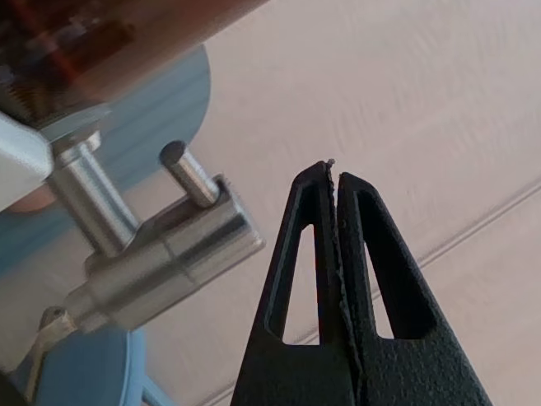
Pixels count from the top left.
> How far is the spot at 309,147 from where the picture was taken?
95.2cm
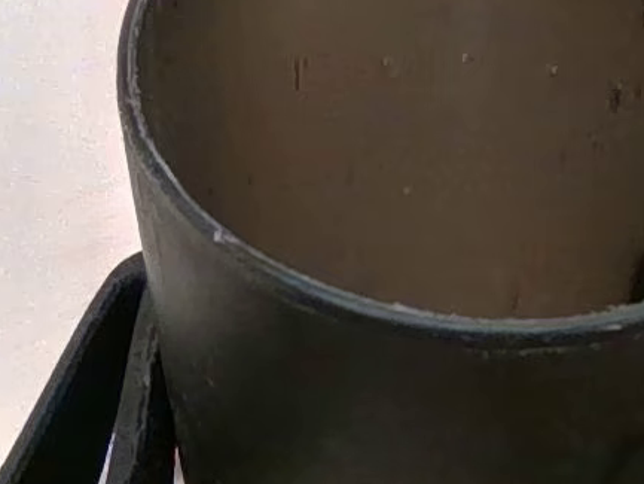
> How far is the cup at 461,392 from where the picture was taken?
8.9cm
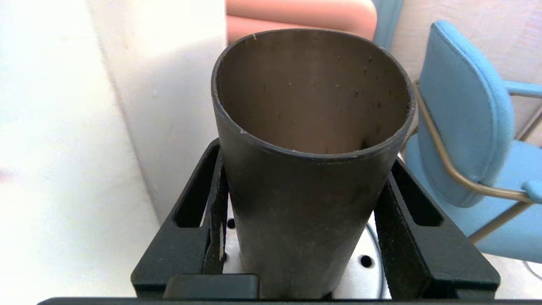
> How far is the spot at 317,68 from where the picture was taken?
12.7cm
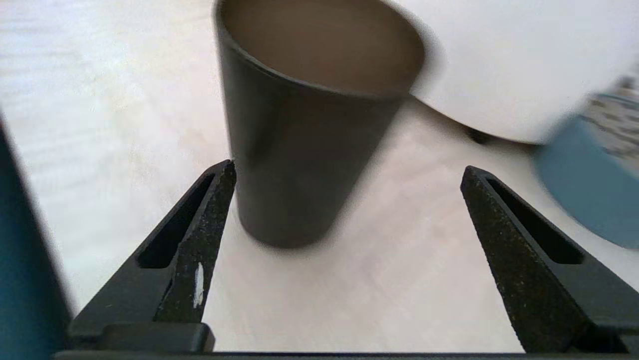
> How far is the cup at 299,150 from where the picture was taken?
11.6cm
